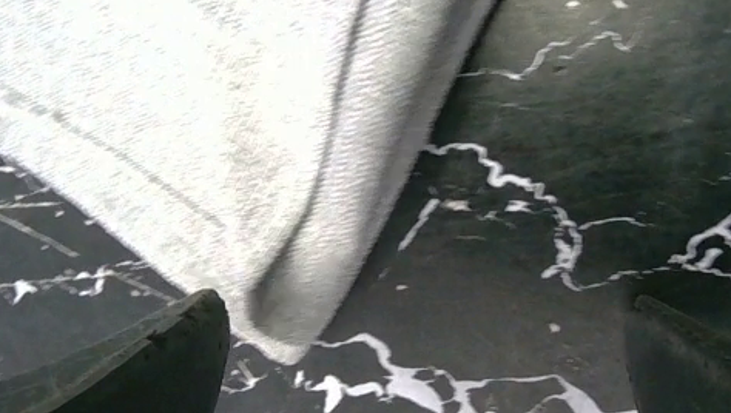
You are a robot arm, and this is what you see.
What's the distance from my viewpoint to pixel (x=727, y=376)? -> 3.7 in
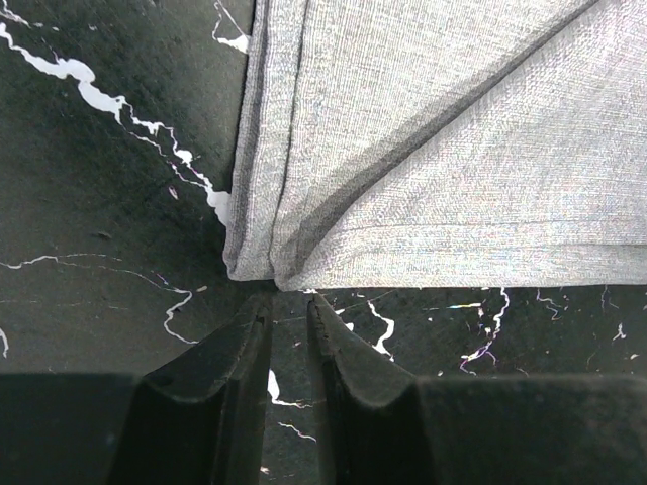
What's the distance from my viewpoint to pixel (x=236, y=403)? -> 2.8 in
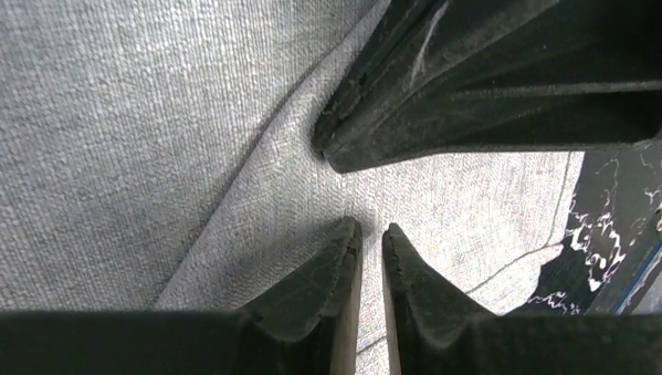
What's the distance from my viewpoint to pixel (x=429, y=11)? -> 3.7 in
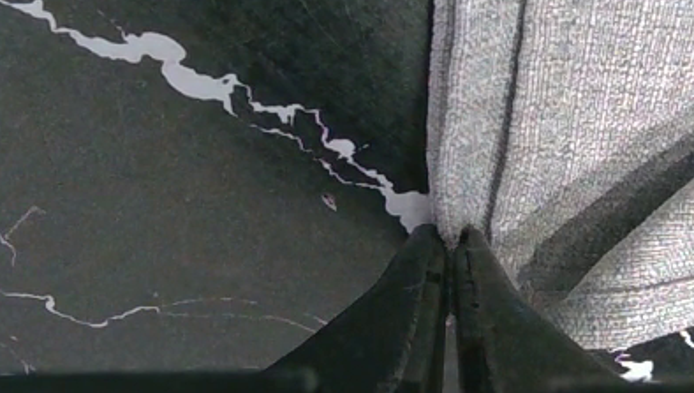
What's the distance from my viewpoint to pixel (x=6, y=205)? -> 5.4 in
